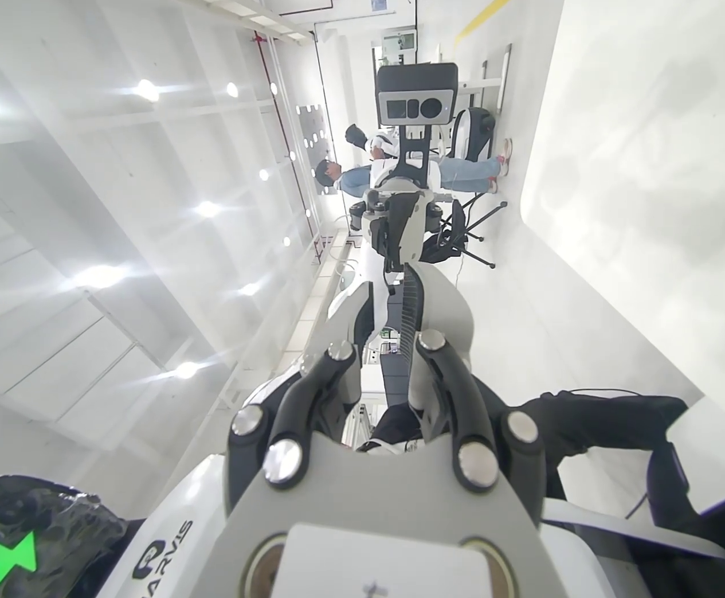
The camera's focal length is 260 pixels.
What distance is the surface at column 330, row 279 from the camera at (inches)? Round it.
244 in

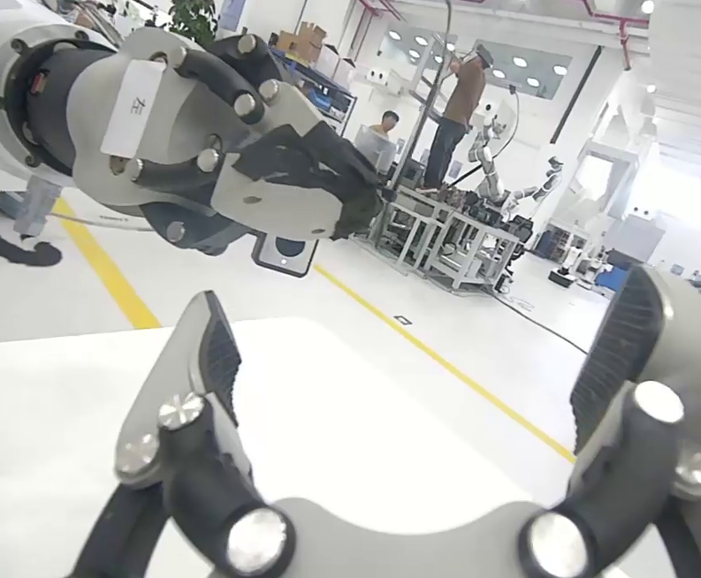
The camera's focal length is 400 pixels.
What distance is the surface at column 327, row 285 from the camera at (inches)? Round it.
118 in

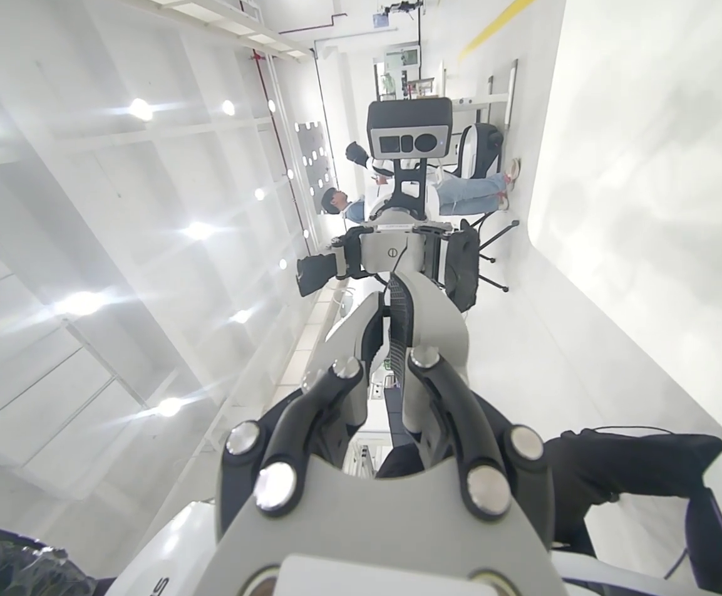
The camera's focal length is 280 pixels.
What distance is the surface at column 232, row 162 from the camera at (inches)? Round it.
197 in

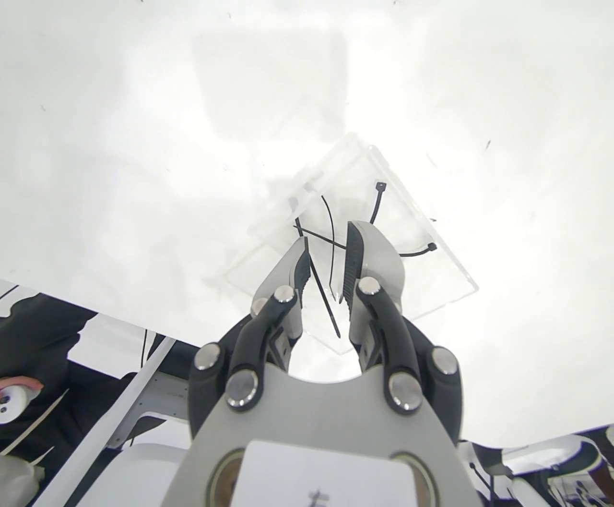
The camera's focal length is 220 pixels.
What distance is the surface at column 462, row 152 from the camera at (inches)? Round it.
4 in

